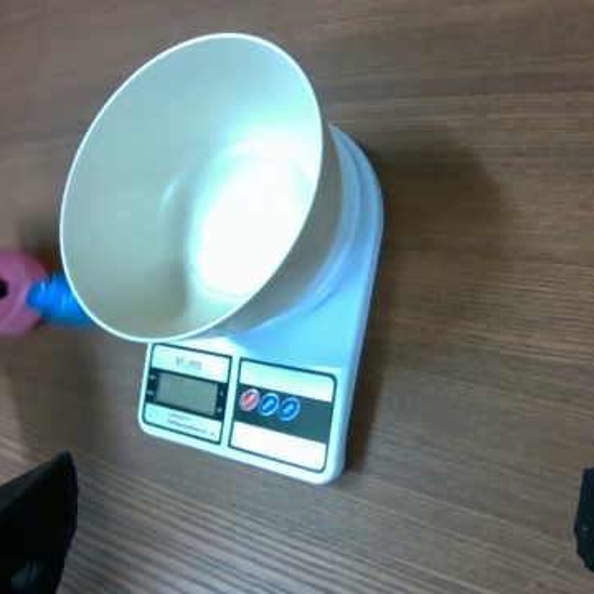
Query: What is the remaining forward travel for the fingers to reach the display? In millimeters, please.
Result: 216
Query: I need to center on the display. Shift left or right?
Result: left
